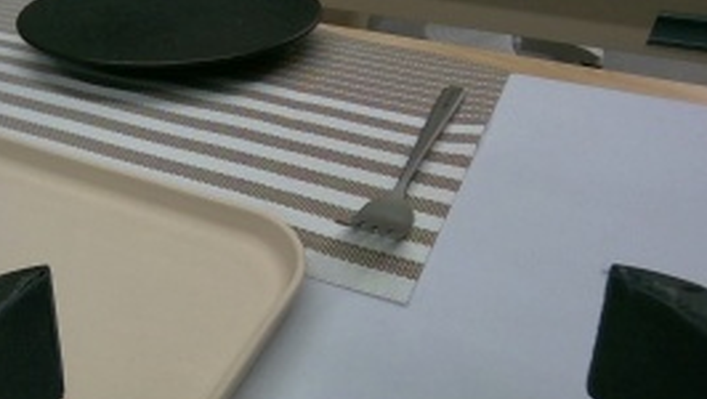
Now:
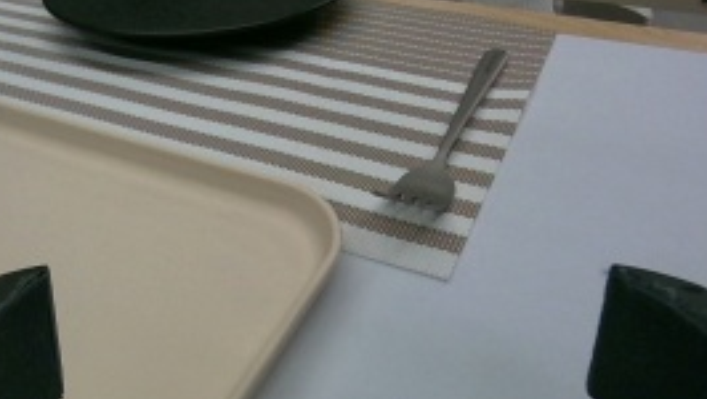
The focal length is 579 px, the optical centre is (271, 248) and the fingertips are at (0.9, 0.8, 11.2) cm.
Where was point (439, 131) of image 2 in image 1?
[399, 163]
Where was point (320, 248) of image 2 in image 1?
[285, 273]
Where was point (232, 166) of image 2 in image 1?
[199, 192]
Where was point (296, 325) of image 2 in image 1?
[261, 346]
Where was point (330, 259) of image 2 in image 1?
[295, 283]
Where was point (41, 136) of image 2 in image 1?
[13, 161]
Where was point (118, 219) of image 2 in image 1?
[88, 243]
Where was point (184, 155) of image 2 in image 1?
[152, 181]
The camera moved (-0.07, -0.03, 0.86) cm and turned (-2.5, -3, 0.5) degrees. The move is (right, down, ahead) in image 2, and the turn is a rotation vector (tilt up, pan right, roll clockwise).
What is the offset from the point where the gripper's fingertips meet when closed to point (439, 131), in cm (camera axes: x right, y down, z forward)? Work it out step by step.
Match in image 1: (399, 163)
Lens distortion: small
With the camera's turn undone = (399, 163) rotated by (2.5, 3, -0.5) degrees = (431, 134)
Disparity in x = 431 - 439 = -8 px, too small to triangulate
Estimated depth ≈ 27.0 cm
Right of the camera = (x - centre x) × depth / focal length = (439 - 271) × 27.0 / 579 = 7.8 cm
Down from the camera = (y - centre y) × depth / focal length = (131 - 248) × 27.0 / 579 = -5.5 cm
From the fingertips = (right, down, depth) - fingertips = (7.8, -5.5, 27.0) - (0.9, 0.8, 11.2) = (6.9, -6.3, 15.8) cm
Between the fingers? no
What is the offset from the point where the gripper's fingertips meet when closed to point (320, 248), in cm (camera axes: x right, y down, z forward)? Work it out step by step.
Match in image 1: (285, 273)
Lens distortion: small
With the camera's turn undone = (285, 273) rotated by (2.5, 3, -0.5) degrees = (315, 247)
Disparity in x = 315 - 320 = -5 px, too small to triangulate
Estimated depth ≈ 20.2 cm
Right of the camera = (x - centre x) × depth / focal length = (320 - 271) × 20.2 / 579 = 1.7 cm
Down from the camera = (y - centre y) × depth / focal length = (248 - 248) × 20.2 / 579 = 0.0 cm
From the fingertips = (right, down, depth) - fingertips = (1.7, 0.0, 20.2) - (0.9, 0.8, 11.2) = (0.8, -0.8, 9.0) cm
Between the fingers? no
